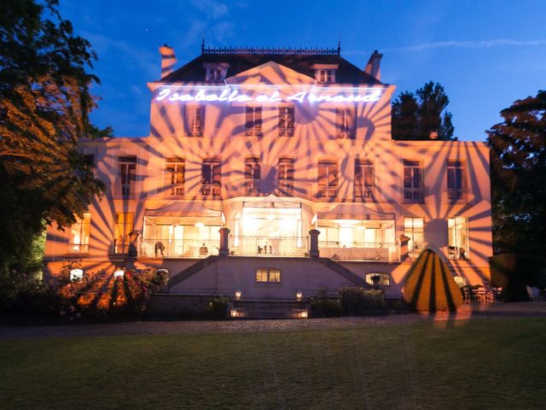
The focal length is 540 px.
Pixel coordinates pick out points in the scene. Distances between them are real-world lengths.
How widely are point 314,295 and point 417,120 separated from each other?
30198 millimetres

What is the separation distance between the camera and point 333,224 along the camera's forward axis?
28703 millimetres

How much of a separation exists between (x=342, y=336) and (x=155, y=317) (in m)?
8.58

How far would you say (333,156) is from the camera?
3034cm

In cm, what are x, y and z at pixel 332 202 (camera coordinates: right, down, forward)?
(326, -12, 2955)

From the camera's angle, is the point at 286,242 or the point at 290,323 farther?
the point at 286,242

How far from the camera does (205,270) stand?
74.8 ft

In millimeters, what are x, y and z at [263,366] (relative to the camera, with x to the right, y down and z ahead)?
(-183, 2999, 10023)

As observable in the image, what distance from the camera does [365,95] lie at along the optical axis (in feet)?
103

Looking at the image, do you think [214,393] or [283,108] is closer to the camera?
[214,393]

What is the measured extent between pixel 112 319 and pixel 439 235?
18.6m

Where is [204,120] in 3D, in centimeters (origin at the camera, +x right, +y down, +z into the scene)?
(-396, -489, 3097)

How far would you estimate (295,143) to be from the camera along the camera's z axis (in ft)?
99.6

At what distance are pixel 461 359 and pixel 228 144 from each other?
72.4ft

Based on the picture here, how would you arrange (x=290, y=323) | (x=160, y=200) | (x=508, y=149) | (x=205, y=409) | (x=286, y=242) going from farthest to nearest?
(x=508, y=149), (x=160, y=200), (x=286, y=242), (x=290, y=323), (x=205, y=409)

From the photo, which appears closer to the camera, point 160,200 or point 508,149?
point 160,200

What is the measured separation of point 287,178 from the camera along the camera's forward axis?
3031cm

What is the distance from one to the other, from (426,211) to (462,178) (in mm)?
3057

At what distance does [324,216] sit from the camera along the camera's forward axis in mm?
26984

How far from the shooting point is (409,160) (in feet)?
101

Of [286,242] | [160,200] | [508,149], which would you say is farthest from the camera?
[508,149]

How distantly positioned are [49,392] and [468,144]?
27335mm

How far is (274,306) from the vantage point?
20344 millimetres
